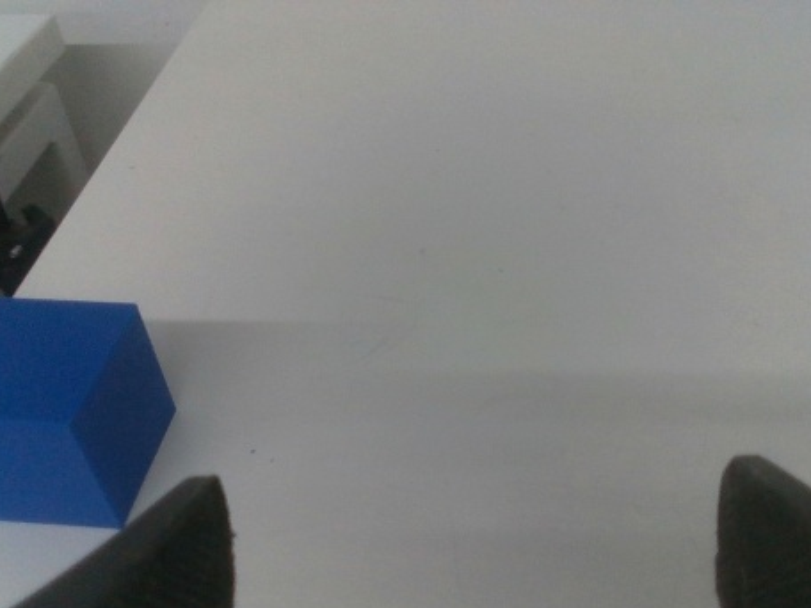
From the wrist camera view, is the blue cube at pixel <38, 409> on the gripper's left side? Yes or no?
yes
Distance from the jaw tips to the blue cube at pixel <38, 409> along the approach axis?
approximately 9.1 cm
